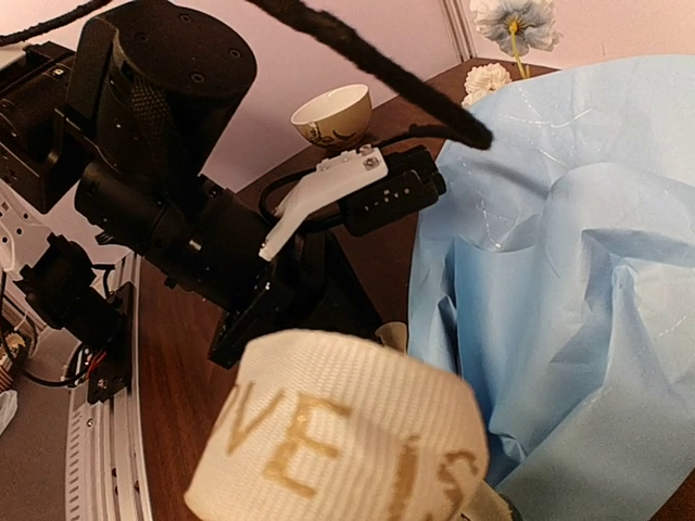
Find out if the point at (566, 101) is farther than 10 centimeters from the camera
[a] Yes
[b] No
[a] Yes
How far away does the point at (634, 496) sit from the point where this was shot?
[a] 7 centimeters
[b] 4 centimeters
[a] 7 centimeters
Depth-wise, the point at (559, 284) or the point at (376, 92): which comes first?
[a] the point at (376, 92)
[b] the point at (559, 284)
[b] the point at (559, 284)
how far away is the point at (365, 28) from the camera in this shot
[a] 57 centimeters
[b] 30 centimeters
[a] 57 centimeters
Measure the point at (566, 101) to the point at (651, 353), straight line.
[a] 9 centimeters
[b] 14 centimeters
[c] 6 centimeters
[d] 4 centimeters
[b] 14 centimeters
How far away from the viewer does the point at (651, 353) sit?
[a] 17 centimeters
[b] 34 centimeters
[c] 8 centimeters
[c] 8 centimeters
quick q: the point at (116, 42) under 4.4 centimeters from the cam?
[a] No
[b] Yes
[a] No
